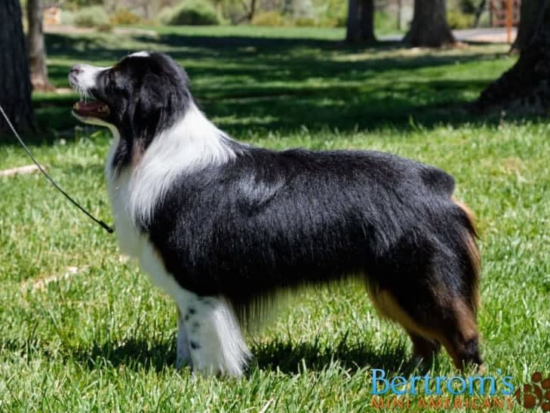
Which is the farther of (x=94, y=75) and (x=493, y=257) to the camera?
(x=493, y=257)

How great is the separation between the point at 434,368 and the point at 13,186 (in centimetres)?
457

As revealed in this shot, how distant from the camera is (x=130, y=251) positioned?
11.4 feet

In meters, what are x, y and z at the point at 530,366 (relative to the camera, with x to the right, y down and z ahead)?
(1.12, 0.70, 3.48)

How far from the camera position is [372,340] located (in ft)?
12.9

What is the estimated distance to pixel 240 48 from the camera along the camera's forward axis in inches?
1196

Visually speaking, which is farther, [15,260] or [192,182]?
[15,260]

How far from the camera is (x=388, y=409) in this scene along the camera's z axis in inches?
124

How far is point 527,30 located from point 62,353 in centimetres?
1644

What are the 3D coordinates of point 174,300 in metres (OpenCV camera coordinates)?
(-0.44, 0.41, 3.45)

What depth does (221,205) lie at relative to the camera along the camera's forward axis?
3298mm

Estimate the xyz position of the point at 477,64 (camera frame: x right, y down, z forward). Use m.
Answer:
(4.74, -3.31, 18.46)

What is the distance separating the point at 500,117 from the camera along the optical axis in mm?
9348

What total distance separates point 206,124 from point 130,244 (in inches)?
24.4

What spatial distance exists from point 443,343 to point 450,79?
13379mm

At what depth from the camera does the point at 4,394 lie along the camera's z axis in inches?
122

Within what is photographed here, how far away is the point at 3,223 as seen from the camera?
5.76 meters

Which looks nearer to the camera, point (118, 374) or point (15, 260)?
point (118, 374)

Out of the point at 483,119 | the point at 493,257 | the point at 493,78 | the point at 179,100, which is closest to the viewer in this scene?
the point at 179,100

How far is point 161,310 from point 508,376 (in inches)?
74.4

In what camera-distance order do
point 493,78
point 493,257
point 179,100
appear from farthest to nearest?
1. point 493,78
2. point 493,257
3. point 179,100

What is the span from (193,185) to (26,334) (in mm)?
1366

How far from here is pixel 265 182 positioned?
131 inches
